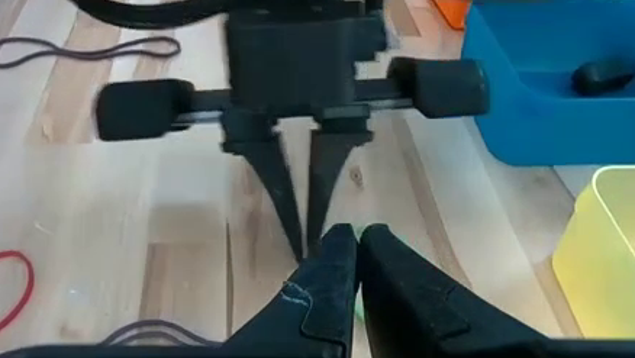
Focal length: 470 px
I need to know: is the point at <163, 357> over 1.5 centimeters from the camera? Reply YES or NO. YES
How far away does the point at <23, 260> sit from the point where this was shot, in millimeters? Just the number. 250
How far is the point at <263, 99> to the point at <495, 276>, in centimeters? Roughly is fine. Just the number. 18
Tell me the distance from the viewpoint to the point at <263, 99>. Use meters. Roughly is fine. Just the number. 0.18
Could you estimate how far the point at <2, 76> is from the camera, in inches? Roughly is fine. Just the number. 14
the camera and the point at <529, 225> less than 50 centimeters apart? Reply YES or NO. YES
